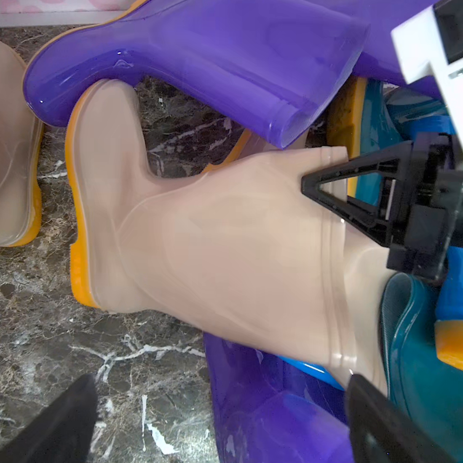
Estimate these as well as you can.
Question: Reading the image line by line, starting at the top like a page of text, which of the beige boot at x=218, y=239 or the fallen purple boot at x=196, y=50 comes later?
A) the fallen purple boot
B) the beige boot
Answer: B)

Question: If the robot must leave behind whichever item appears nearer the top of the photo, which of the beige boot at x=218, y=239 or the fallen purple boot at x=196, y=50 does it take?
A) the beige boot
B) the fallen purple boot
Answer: A)

